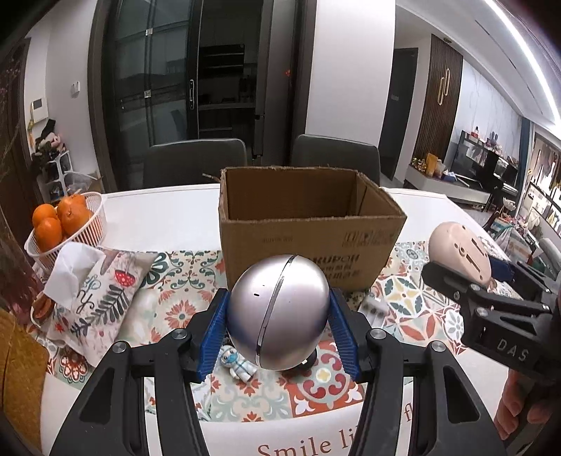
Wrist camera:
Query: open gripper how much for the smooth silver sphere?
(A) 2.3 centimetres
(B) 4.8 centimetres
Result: (B)
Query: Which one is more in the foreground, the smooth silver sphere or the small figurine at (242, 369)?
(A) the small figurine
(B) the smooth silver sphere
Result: (B)
